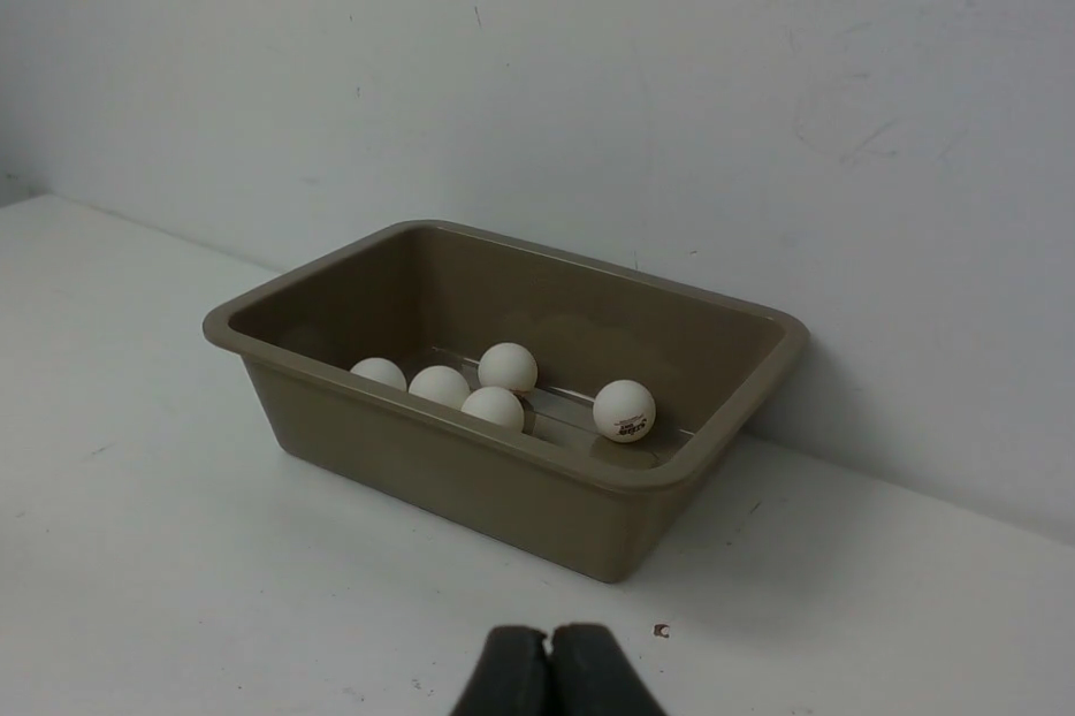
Query: How far does the camera sit from the table tennis ball @ (x=623, y=412)? Roughly is fine. Say it as you would aloud.
Result: Twenty-six inches.
